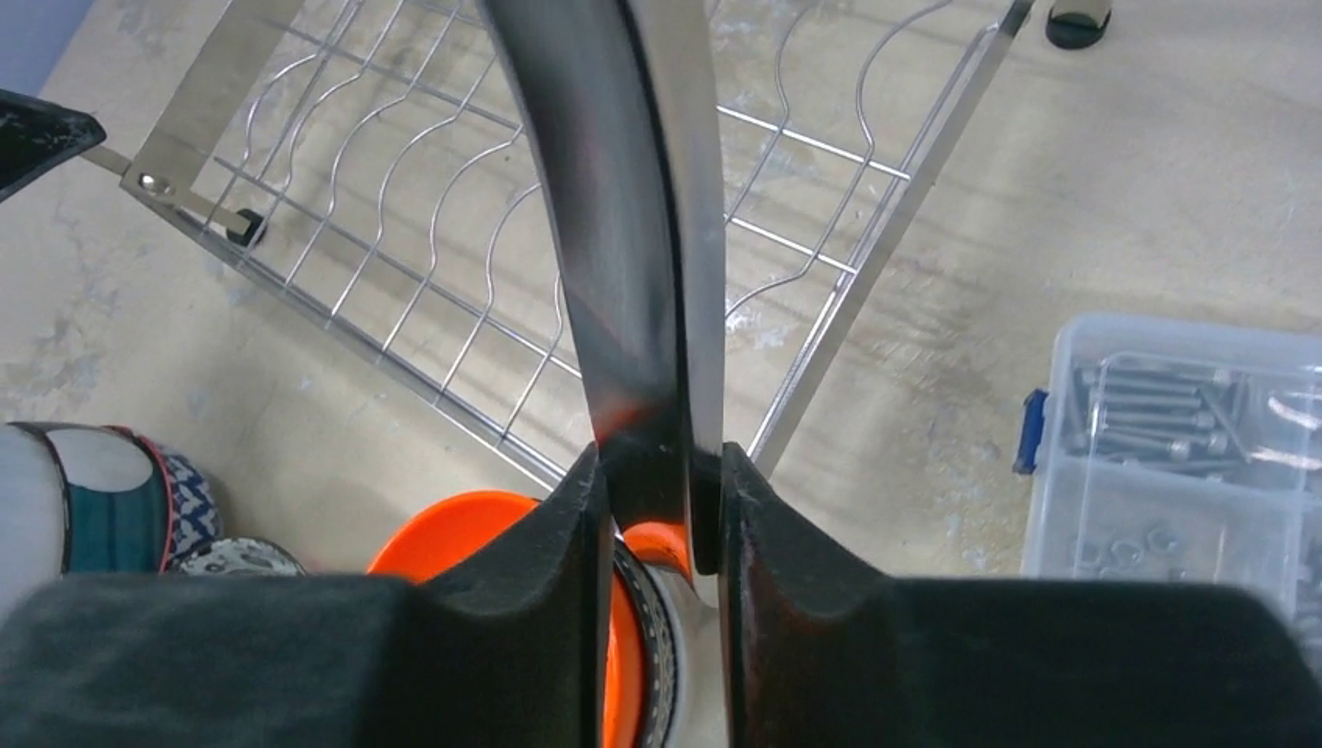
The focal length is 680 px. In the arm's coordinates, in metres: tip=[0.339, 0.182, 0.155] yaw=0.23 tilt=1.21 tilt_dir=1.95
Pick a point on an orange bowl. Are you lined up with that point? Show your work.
Orange bowl: at (460, 522)
Spot straight below the gripper: (793, 514)
Offset right in the picture ≈ -0.092 m
Offset up in the picture ≈ -0.008 m
Picture right, in the arm's axes = (cos(yaw), sin(yaw)) = (cos(0.23), sin(0.23)) = (0.974, 0.228)
Picture up, in the arm's axes = (-sin(yaw), cos(yaw)) = (-0.228, 0.974)
Move = offset right · picture right + offset up · picture up = -0.092 · (0.974, 0.228) + (-0.008) · (-0.228, 0.974) = (-0.088, -0.029) m
Goal = tip + move = (0.339, 0.182) + (-0.088, -0.029) = (0.251, 0.153) m
Distance to move = √((-0.088)² + (-0.029)²) = 0.093 m
Lined up (within 0.02 m)? 0.093 ≥ 0.02, so no
